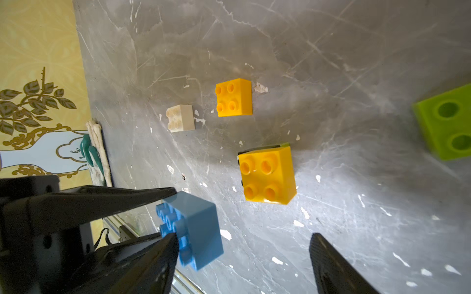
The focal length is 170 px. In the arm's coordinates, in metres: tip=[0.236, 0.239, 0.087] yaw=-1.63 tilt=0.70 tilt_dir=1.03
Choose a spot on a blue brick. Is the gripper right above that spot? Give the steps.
Blue brick: pixel (196, 228)
Going straight down, the gripper lands at: (293, 192)
Offset right in the picture ≈ -0.021 m
Offset up in the picture ≈ 0.007 m, after correcting for the viewing angle (in raw pixels, the point is below the landing spot)
Picture right, in the arm's axes = (cos(yaw), sin(yaw)) = (cos(-1.63), sin(-1.63)) = (-0.059, -0.998)
Picture up, in the arm's axes = (-sin(yaw), cos(yaw)) = (0.998, -0.059)
Move = offset right × picture right + offset up × picture up = -0.021 × (-0.059, -0.998) + 0.007 × (0.998, -0.059) = (0.008, 0.021) m
New position = tip + move = (0.236, 0.239) + (0.008, 0.021) = (0.244, 0.260) m
Distance to move = √(0.008² + 0.021²) = 0.022 m
Lined up (within 0.02 m)? 0.022 ≥ 0.02, so no
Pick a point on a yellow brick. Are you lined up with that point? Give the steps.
Yellow brick: pixel (234, 98)
Going straight down, the gripper lands at: (293, 192)
Offset right in the picture ≈ -0.055 m
Offset up in the picture ≈ 0.084 m
Picture right, in the arm's axes = (cos(yaw), sin(yaw)) = (cos(-1.63), sin(-1.63)) = (-0.059, -0.998)
Picture up, in the arm's axes = (-sin(yaw), cos(yaw)) = (0.998, -0.059)
Move = offset right × picture right + offset up × picture up = -0.055 × (-0.059, -0.998) + 0.084 × (0.998, -0.059) = (0.087, 0.050) m
New position = tip + move = (0.236, 0.239) + (0.087, 0.050) = (0.323, 0.289) m
Distance to move = √(0.087² + 0.050²) = 0.100 m
Lined up (within 0.02 m)? 0.100 ≥ 0.02, so no
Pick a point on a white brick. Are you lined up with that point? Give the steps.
White brick: pixel (180, 118)
Going straight down, the gripper lands at: (293, 192)
Offset right in the picture ≈ -0.147 m
Offset up in the picture ≈ 0.065 m
Picture right, in the arm's axes = (cos(yaw), sin(yaw)) = (cos(-1.63), sin(-1.63)) = (-0.059, -0.998)
Picture up, in the arm's axes = (-sin(yaw), cos(yaw)) = (0.998, -0.059)
Move = offset right × picture right + offset up × picture up = -0.147 × (-0.059, -0.998) + 0.065 × (0.998, -0.059) = (0.074, 0.143) m
New position = tip + move = (0.236, 0.239) + (0.074, 0.143) = (0.310, 0.382) m
Distance to move = √(0.074² + 0.143²) = 0.161 m
Lined up (within 0.02 m)? 0.161 ≥ 0.02, so no
